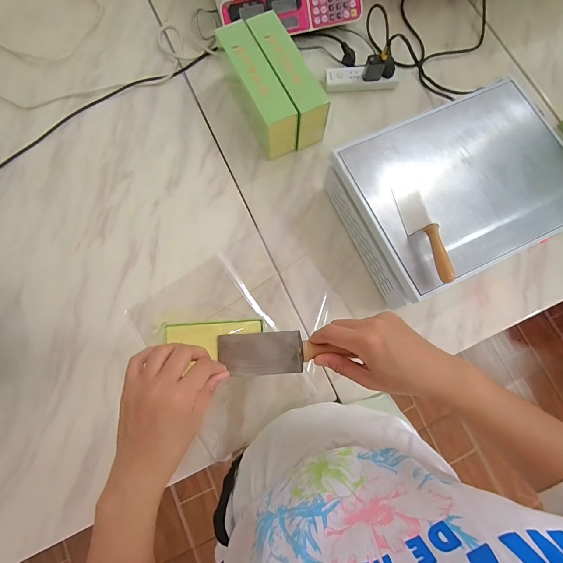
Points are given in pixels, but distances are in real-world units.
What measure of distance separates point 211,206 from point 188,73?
0.369m

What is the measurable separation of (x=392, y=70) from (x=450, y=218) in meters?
0.432

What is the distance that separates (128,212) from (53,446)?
0.486 metres

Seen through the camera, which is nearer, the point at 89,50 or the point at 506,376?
the point at 89,50

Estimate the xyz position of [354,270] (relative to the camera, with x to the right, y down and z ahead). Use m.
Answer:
(0.157, -0.023, 0.661)

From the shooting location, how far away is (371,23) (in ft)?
2.553

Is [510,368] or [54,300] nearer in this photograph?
[54,300]

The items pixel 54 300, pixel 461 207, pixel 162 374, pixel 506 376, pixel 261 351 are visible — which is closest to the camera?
pixel 162 374

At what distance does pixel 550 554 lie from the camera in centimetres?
19.0

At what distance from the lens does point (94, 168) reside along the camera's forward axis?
704 millimetres

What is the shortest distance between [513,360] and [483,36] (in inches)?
47.84

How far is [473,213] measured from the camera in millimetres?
551

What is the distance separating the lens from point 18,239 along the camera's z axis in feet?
2.183

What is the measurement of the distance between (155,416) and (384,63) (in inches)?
32.74

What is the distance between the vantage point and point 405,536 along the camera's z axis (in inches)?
8.75

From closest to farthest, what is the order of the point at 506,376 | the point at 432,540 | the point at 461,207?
the point at 432,540
the point at 461,207
the point at 506,376

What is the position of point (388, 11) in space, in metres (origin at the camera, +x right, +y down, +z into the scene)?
(0.280, -0.705, 0.801)

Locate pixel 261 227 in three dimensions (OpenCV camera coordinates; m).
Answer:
(-0.045, -0.119, 0.683)

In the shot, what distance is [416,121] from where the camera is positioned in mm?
576

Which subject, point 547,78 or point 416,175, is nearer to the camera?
point 416,175

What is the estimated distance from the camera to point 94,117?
0.715 meters

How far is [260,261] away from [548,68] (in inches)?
35.17

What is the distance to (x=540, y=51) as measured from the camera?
0.792m
